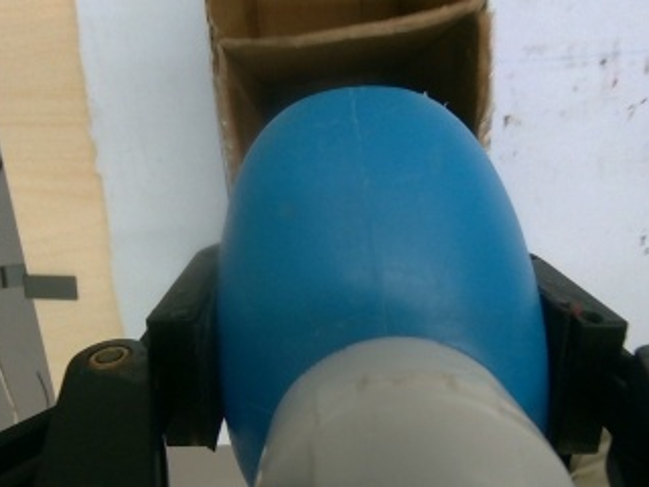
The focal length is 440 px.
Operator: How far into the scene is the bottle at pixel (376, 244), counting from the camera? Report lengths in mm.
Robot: 74 millimetres, roughly.
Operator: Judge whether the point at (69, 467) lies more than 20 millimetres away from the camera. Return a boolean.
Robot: true
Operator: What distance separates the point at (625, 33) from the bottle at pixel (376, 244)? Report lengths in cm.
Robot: 35.6 centimetres
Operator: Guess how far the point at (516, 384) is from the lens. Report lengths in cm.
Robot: I'd estimate 7.4 centimetres.
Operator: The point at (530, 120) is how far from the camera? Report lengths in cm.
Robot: I'd estimate 32.9 centimetres.
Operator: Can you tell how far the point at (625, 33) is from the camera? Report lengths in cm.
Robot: That's 31.9 centimetres.
